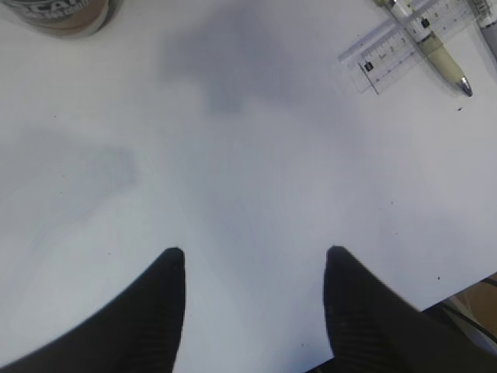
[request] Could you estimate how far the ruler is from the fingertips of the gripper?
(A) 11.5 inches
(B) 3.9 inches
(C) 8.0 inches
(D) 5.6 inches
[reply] (C) 8.0 inches
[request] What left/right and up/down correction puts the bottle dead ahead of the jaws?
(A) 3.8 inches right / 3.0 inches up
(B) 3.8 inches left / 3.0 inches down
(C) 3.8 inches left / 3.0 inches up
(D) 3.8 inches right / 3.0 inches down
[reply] (C) 3.8 inches left / 3.0 inches up
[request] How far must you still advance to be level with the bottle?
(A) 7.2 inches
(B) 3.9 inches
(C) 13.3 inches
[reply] (B) 3.9 inches
